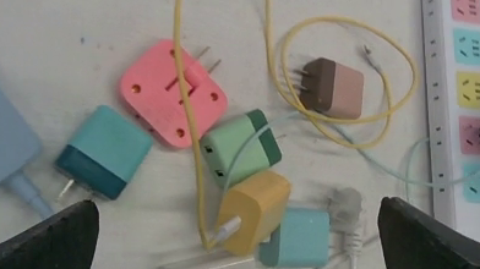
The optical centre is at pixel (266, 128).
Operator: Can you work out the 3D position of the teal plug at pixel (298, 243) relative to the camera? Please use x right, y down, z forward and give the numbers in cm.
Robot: [2.2, 8.0, 32.9]
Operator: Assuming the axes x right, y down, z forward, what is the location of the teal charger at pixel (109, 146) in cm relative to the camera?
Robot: [-9.2, 1.0, 27.8]
